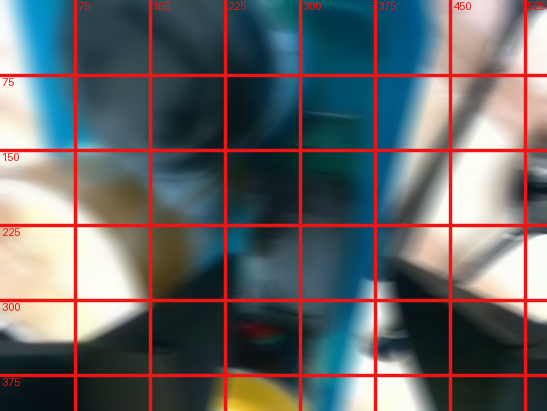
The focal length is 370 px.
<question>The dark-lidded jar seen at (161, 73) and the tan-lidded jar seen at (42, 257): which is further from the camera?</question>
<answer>My answer is the tan-lidded jar.</answer>
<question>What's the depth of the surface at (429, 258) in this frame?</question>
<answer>I'd estimate 19.2 cm.</answer>
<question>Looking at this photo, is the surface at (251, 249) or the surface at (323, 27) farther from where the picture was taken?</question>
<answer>Farther: the surface at (323, 27)</answer>
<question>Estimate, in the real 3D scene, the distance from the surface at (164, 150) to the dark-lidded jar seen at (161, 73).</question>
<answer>approx 1.6 cm</answer>
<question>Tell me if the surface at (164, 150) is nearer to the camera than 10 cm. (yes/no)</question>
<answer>Yes.</answer>
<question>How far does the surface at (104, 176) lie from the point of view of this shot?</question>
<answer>Depth: 9.5 cm.</answer>
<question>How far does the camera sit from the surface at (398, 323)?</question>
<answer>9.5 cm or so.</answer>
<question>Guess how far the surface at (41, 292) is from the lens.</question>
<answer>Its depth is about 10.2 cm.</answer>
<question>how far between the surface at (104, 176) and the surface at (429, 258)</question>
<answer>The distance is about 16.2 cm.</answer>
